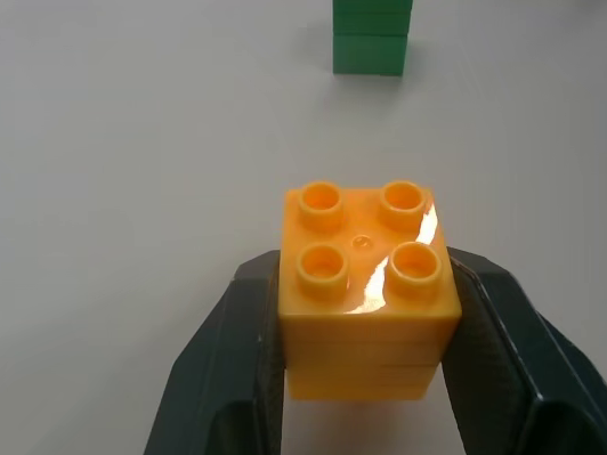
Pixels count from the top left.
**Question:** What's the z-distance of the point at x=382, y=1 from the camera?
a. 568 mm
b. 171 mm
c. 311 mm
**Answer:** b. 171 mm

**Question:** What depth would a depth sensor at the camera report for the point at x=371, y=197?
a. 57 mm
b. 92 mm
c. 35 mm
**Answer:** b. 92 mm

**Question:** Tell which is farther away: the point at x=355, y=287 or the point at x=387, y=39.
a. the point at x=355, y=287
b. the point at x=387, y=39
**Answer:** b. the point at x=387, y=39

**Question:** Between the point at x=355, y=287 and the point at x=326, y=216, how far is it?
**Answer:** 15 mm.

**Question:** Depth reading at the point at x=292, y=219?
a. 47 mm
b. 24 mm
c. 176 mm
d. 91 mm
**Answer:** d. 91 mm

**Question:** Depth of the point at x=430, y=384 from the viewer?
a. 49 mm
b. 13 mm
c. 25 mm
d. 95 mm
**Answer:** d. 95 mm

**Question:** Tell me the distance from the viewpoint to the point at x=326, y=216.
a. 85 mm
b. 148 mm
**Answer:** a. 85 mm

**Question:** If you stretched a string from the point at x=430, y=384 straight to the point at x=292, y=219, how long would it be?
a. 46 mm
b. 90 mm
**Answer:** a. 46 mm

